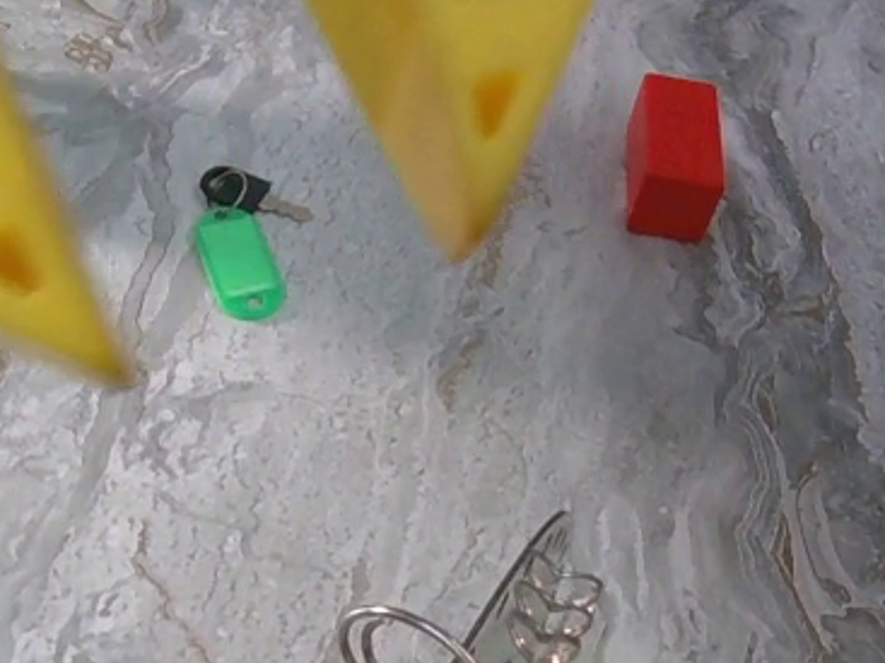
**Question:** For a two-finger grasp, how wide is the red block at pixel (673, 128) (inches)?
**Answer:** I'd put it at 1.4 inches.

